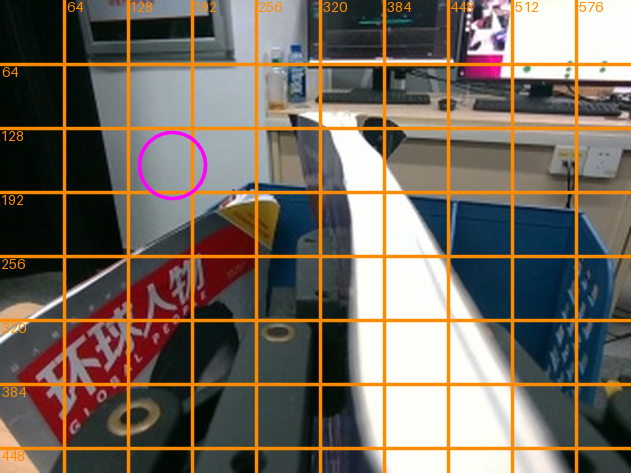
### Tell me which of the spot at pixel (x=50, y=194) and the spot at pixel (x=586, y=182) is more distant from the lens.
the spot at pixel (x=50, y=194)

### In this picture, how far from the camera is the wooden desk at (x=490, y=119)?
1.33 m

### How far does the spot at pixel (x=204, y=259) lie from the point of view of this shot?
0.29 m

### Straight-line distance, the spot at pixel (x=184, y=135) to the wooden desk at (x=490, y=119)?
1.09 m

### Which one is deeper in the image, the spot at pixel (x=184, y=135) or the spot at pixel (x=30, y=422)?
the spot at pixel (x=184, y=135)

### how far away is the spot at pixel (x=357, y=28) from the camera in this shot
1.67 m

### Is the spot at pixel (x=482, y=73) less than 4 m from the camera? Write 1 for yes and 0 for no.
1

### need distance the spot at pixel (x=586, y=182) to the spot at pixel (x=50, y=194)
1.79 m

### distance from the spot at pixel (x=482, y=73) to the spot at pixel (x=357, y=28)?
0.51 m

